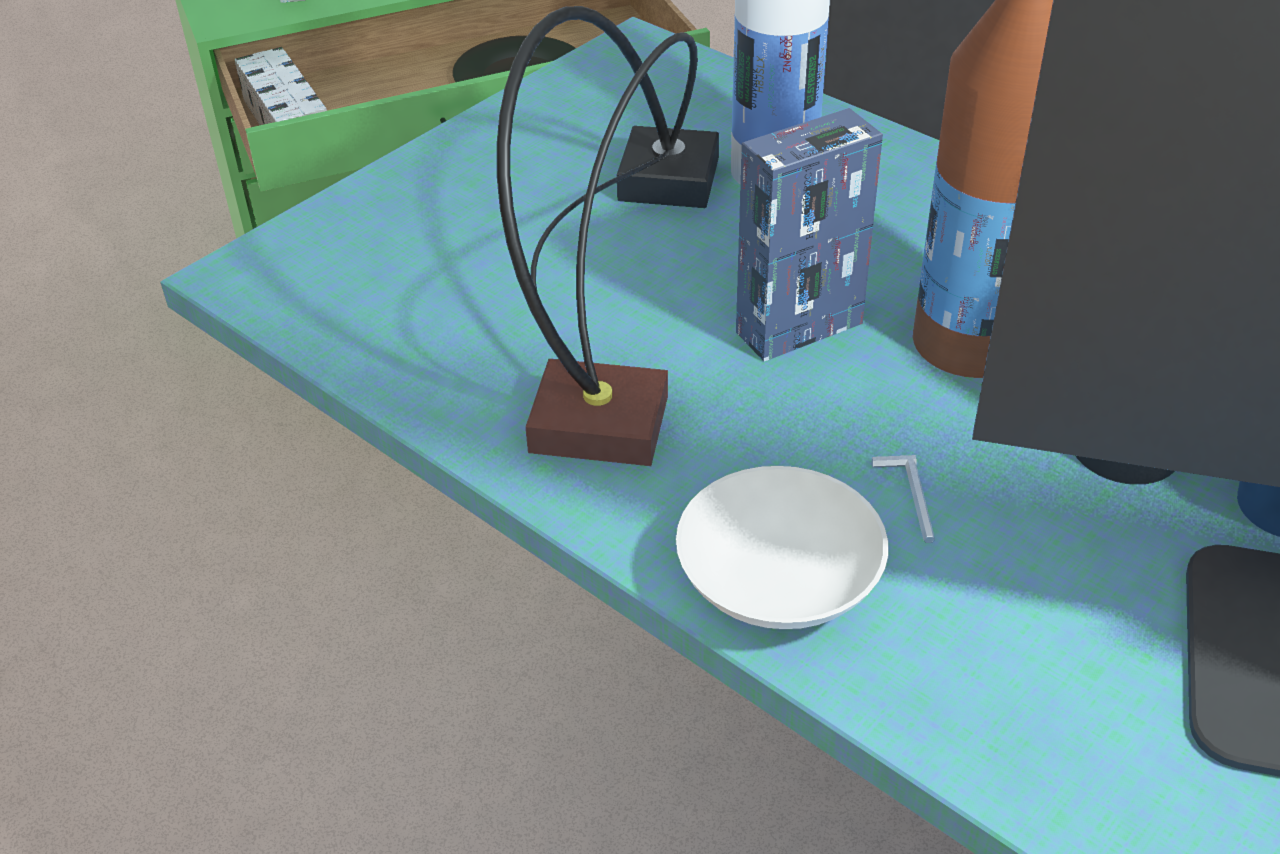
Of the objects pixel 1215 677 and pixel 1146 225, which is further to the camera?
pixel 1215 677

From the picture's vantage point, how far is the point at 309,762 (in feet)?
5.96

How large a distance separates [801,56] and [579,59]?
1.087 ft

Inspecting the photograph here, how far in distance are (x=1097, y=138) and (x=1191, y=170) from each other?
4.6 cm

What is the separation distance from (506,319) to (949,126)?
1.224ft

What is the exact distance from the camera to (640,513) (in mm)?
988

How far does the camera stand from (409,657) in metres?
1.93

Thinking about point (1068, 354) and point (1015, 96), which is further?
point (1015, 96)

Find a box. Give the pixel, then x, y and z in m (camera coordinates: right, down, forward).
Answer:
[805, 231], at (0.117, -0.138, 1.035)

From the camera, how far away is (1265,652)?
34.64 inches

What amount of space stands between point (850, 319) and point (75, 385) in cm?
163.0

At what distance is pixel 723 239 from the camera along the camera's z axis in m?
1.22

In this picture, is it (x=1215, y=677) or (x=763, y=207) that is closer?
(x=1215, y=677)

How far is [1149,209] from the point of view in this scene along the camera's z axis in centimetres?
69.7

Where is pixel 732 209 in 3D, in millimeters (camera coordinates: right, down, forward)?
(79, -186, 1247)

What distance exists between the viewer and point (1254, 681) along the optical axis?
2.836 ft

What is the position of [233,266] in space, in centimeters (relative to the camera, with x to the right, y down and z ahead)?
(-33.4, -13.2, 120.2)

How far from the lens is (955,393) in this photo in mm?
1070
